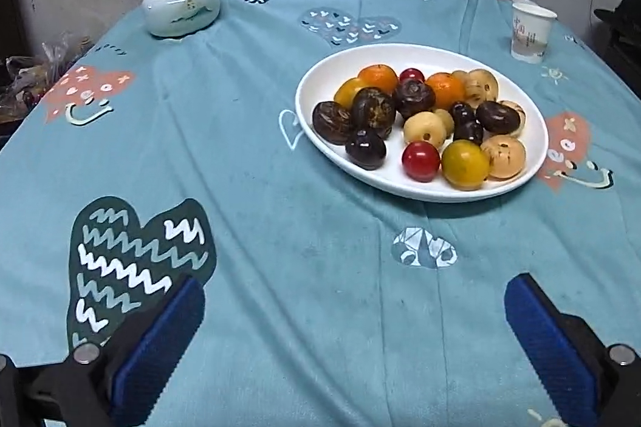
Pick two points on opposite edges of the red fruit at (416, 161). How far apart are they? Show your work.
True size ≈ 3.2 cm
Opposite edges: (401, 161), (440, 161)
Apparent size = 440 - 401 = 39 px
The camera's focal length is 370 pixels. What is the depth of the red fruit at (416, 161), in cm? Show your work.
Distance = focal length × true size / apparent size = 370 × 3.2 / 39 = 30.4 cm
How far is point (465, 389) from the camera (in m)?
0.197
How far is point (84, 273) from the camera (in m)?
0.230
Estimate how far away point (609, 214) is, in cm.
29.9
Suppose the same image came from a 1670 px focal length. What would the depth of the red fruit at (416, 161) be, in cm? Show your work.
Distance = focal length × true size / apparent size = 1670 × 3.2 / 39 = 137.0 cm
